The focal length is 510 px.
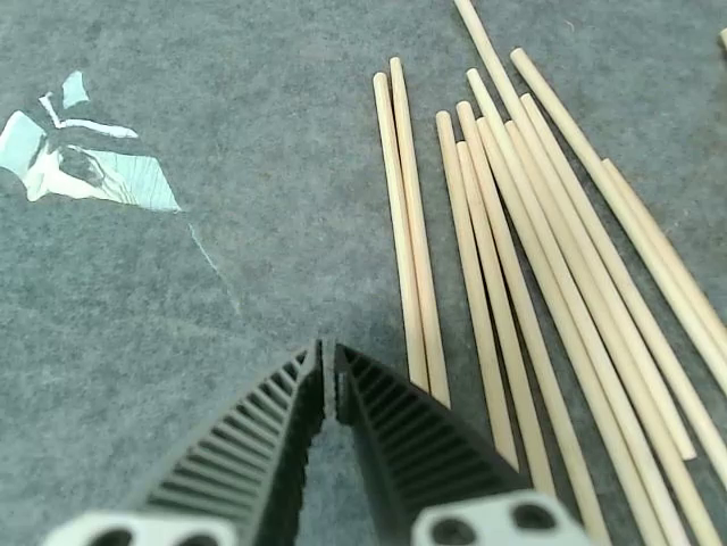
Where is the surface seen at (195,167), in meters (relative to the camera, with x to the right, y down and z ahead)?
(-0.062, -0.039, 0.191)

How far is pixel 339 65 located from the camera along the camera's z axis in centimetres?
20.9

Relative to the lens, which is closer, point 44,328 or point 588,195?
point 44,328

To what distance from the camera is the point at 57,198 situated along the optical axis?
186 millimetres

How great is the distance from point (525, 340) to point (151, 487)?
0.124 m

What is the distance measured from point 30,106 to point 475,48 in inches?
7.01

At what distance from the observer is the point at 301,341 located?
17.0 centimetres

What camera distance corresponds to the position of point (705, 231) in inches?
7.36

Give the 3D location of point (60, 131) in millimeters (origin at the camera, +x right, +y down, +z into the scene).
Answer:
(-114, -54, 195)

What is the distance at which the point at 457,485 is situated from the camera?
0.272 ft

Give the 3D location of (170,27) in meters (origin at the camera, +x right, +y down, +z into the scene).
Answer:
(-0.079, -0.102, 0.213)

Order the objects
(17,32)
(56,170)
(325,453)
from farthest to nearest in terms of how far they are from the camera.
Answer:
(17,32)
(56,170)
(325,453)

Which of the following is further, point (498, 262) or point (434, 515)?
point (498, 262)

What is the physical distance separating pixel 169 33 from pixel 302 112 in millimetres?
67

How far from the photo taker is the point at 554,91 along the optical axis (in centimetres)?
20.7

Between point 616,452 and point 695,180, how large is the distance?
109mm

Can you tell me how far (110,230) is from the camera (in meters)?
0.182

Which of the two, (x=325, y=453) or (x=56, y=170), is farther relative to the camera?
(x=56, y=170)

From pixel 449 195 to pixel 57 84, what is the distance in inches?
6.25

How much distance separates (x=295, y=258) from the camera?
180 millimetres

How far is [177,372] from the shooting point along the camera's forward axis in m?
0.166

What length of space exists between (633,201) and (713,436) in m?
0.082

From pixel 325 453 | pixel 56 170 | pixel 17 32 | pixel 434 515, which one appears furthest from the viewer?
pixel 17 32
